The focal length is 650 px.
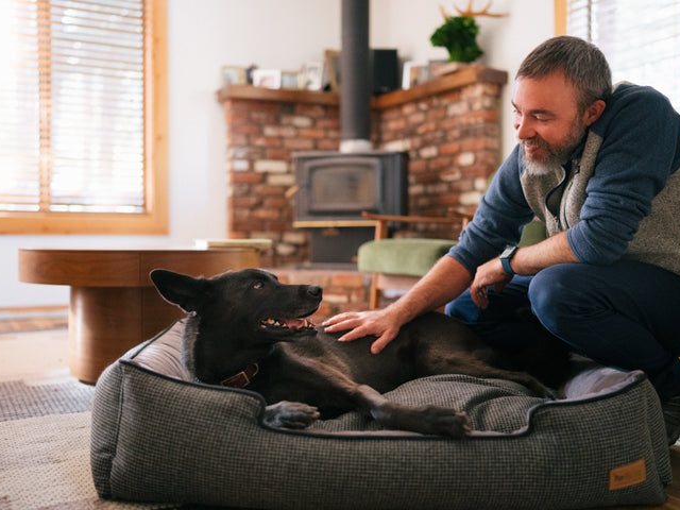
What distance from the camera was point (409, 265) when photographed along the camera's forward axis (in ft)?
12.6

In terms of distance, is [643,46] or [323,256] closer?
[643,46]

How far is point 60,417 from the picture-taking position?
84.6 inches

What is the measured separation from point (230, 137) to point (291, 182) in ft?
2.21

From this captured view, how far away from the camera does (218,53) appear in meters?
5.74

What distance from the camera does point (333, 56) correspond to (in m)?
5.93

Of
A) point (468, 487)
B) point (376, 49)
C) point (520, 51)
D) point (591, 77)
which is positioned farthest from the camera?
point (376, 49)

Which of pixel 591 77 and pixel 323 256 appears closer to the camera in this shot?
pixel 591 77

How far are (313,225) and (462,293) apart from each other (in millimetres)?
3123

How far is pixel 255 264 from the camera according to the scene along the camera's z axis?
2.83 m

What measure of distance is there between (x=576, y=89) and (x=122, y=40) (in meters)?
4.80

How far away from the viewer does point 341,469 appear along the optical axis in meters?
1.27

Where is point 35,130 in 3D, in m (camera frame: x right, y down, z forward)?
(-2.48, -1.02, 5.25)

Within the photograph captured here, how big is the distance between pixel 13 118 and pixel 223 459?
4.78m

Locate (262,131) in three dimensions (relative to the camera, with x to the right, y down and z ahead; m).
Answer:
(-0.68, -1.09, 5.70)

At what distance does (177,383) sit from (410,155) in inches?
177

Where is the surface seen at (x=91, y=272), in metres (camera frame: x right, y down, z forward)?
(-0.94, 0.07, 2.45)

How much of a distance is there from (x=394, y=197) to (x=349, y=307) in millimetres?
938

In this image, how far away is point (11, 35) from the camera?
5.14m

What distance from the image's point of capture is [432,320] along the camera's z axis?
6.52ft

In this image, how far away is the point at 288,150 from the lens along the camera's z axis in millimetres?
5821

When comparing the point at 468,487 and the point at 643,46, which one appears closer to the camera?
the point at 468,487

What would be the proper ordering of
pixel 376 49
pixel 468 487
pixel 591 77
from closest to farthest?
pixel 468 487
pixel 591 77
pixel 376 49
